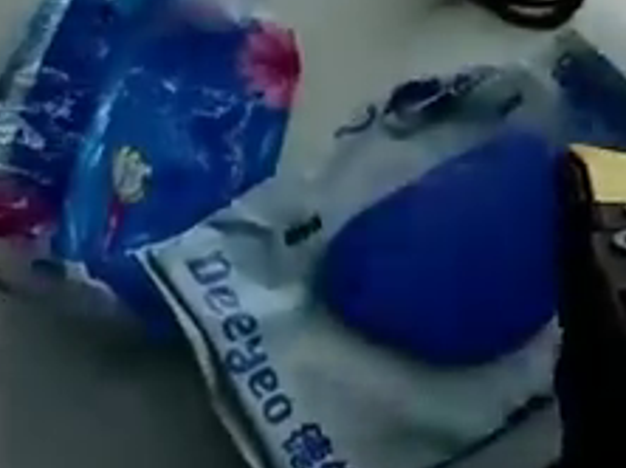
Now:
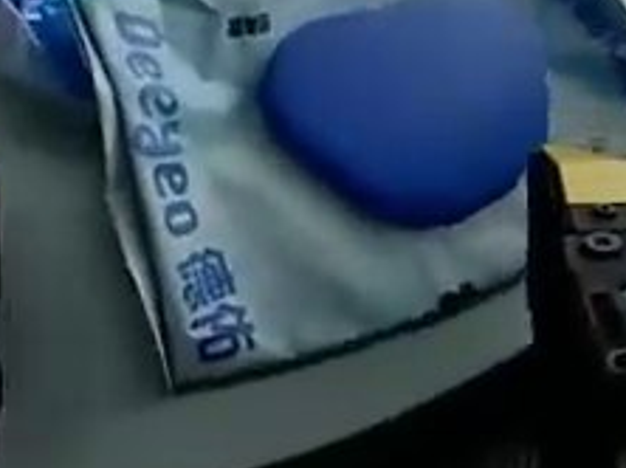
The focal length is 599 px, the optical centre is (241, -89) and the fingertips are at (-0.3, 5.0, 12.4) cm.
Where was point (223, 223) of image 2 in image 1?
[313, 402]
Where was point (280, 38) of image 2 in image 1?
[333, 233]
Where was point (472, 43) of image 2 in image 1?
[507, 182]
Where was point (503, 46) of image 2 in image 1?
[536, 175]
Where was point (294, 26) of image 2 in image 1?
[343, 221]
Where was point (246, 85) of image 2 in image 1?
[309, 282]
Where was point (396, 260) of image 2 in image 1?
[466, 393]
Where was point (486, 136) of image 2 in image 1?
[533, 263]
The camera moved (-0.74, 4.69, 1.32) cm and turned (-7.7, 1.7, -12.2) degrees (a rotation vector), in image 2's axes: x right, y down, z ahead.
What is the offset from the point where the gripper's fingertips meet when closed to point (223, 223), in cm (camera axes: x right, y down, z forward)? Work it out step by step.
Same point in image 1: (313, 402)
Lens distortion: too large to triangulate
Estimated depth ~ 13.3 cm
Right of the camera ~ -0.4 cm
Down from the camera ~ 7.7 cm
From the fingertips = (right, down, depth) - fingertips = (-0.4, 7.7, 13.3) - (-0.3, 5.0, 12.4) = (-0.1, 2.7, 0.9) cm
Between the fingers? no
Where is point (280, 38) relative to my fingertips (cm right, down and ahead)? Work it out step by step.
Same point in image 1: (333, 233)
Lens distortion: too large to triangulate
Estimated depth ~ 17.6 cm
Right of the camera = (x - centre x) * depth / focal length = (280 - 241) * 17.6 / 599 = 1.1 cm
Down from the camera = (y - centre y) * depth / focal length = (38 - (-89)) * 17.6 / 599 = 3.7 cm
From the fingertips = (right, down, depth) - fingertips = (1.1, 3.7, 17.6) - (-0.3, 5.0, 12.4) = (1.4, -1.3, 5.2) cm
Between the fingers? no
